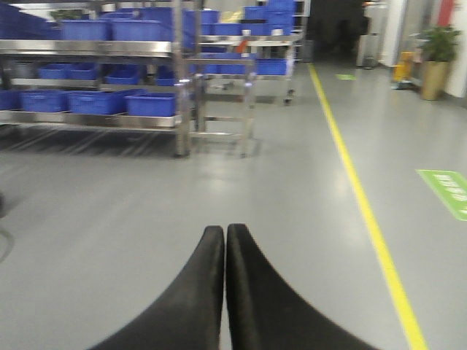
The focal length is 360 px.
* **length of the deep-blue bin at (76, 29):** 0.4 metres.
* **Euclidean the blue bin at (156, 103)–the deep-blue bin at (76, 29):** 0.8 metres.
